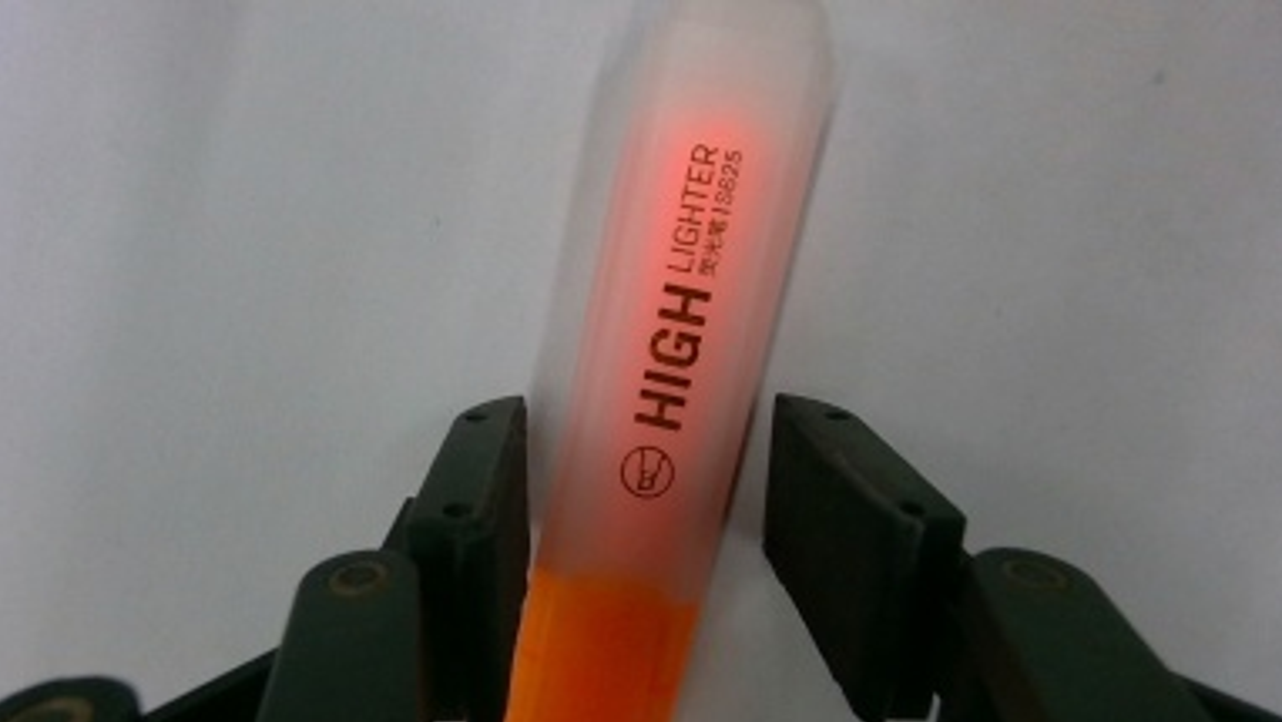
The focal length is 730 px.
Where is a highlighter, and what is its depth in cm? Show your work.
Position in the image: (729, 99)
Edge pixels: (575, 386), (746, 421)
Size in pixels = sqrt((746 - 575)**2 + (421 - 386)**2) = 175 px
Actual size ~ 2.1 cm
Distance = focal length * actual size / size in pixels = 730 * 2.1 / 175 = 8.8 cm
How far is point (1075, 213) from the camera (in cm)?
10.4
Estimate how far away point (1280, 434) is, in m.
0.10
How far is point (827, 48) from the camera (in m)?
0.10
